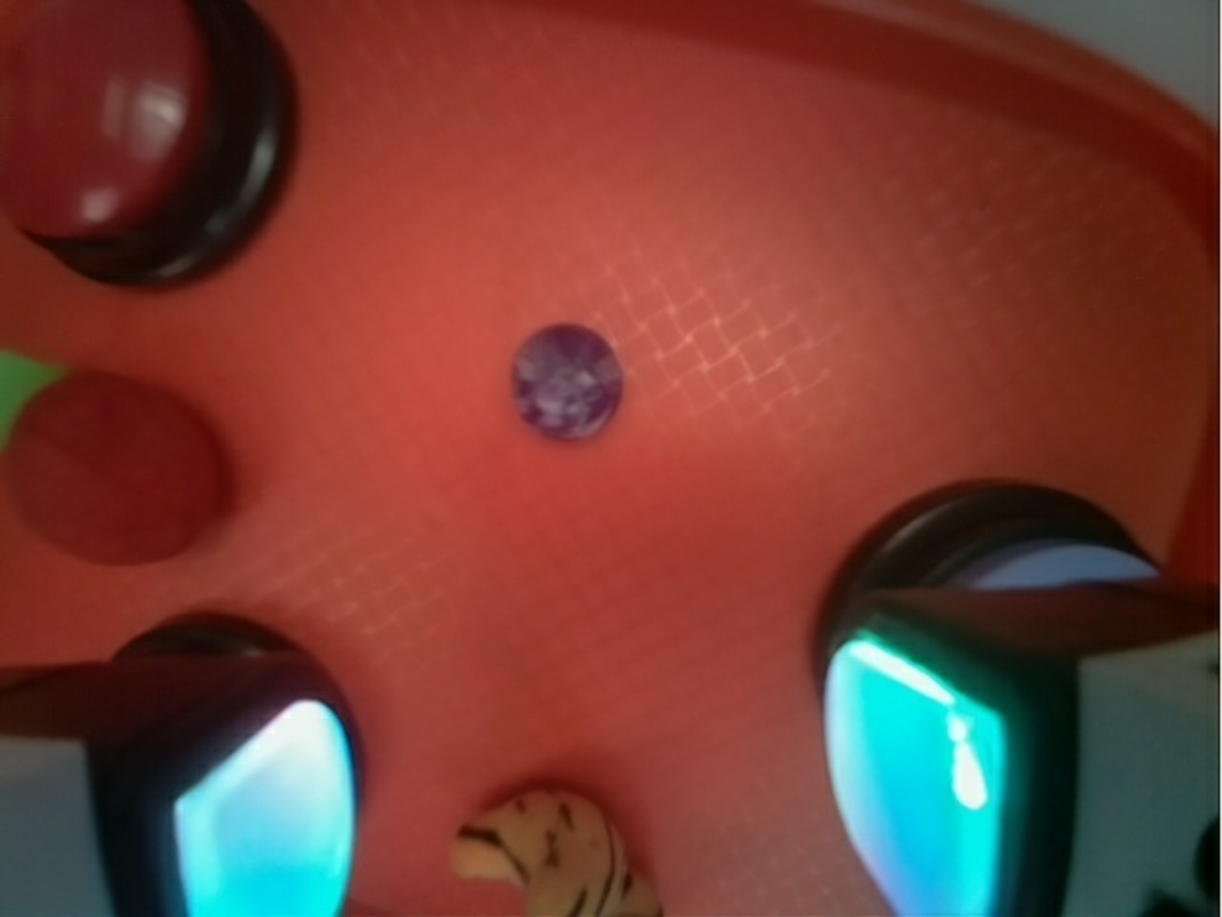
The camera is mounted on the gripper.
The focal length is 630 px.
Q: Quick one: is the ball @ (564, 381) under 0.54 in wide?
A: No
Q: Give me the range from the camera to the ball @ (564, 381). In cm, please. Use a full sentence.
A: The estimated depth of the ball @ (564, 381) from the camera is 13.5 cm.
